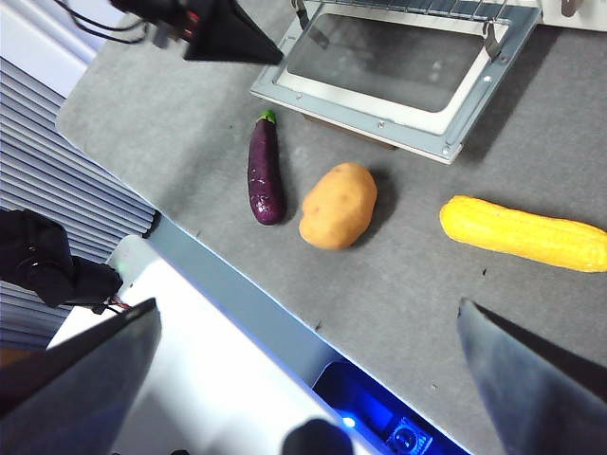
The remaining forward travel before the fingers are even with the yellow vegetable near <557, 242> is 17.1 centimeters.
Taken left-right from the claw, the yellow vegetable near <557, 242> is located 17.9 centimeters to the right.
The gap between the jaw tips and the eggplant is about 34.5 centimeters.
